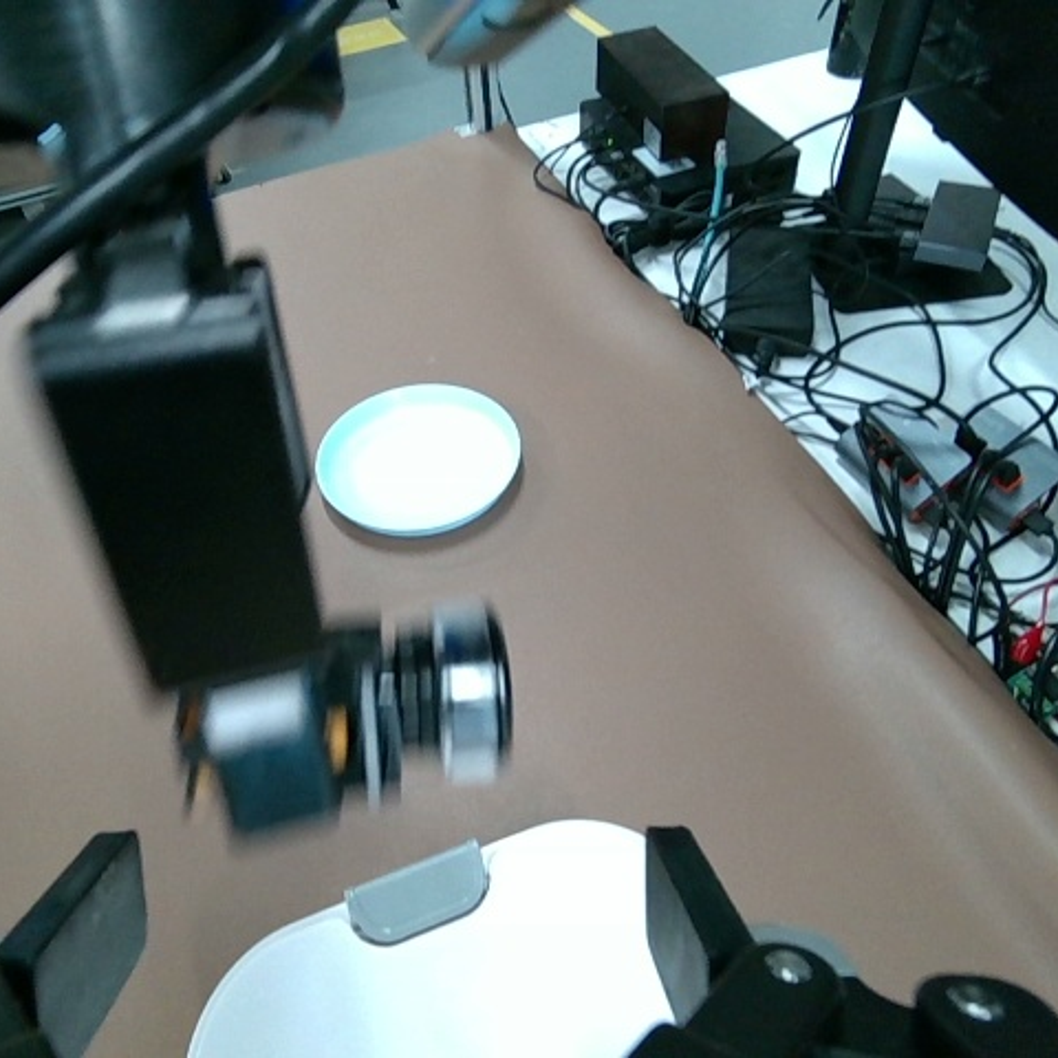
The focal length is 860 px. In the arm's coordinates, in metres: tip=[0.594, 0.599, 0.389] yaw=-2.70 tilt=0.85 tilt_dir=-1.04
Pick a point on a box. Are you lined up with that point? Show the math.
Box: at (468, 979)
Going straight down, the gripper lands: below the picture
Error right in the picture ≈ -0.005 m
Error up in the picture ≈ 0.033 m
Picture right, in the arm's axes = (cos(yaw), sin(yaw)) = (cos(-2.70), sin(-2.70)) = (-0.904, -0.427)
Picture up, in the arm's axes = (-sin(yaw), cos(yaw)) = (0.427, -0.904)
Move = error right × picture right + error up × picture up = -0.005 × (-0.904, -0.427) + 0.033 × (0.427, -0.904) = (0.019, -0.028) m
New position = tip + move = (0.594, 0.599) + (0.019, -0.028) = (0.613, 0.571) m
Distance to move = √(0.019² + (-0.028)²) = 0.034 m
Lined up (within 0.02 m)? 0.034 ≥ 0.02, so no
